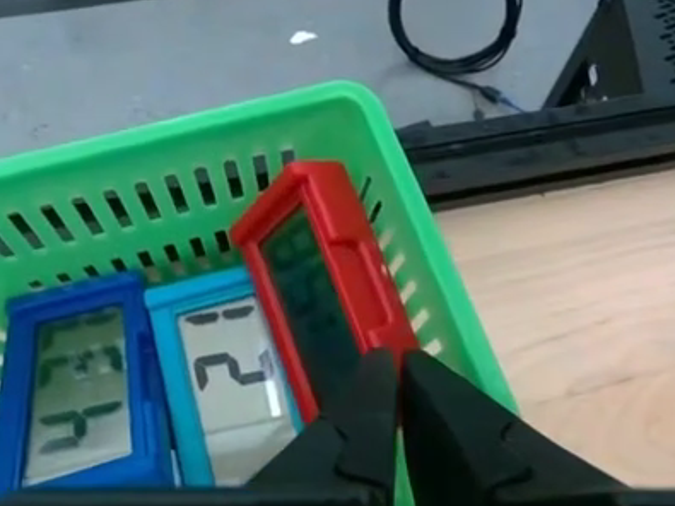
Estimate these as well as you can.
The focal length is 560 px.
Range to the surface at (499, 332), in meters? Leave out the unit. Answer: 0.16
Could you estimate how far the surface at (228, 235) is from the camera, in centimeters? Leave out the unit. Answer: 14
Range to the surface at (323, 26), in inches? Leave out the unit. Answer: 53
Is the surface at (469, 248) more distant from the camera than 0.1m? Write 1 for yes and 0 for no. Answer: 1
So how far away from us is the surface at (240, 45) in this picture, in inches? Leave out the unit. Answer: 52
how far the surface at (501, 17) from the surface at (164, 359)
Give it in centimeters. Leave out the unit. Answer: 144
